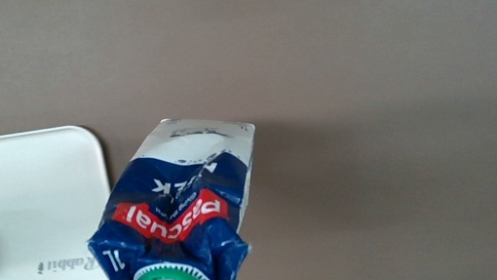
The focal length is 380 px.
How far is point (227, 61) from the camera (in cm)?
41.5
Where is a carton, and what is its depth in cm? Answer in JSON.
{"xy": [181, 206], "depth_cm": 14.8}
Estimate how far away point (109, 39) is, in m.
0.413
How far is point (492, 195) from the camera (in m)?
0.439
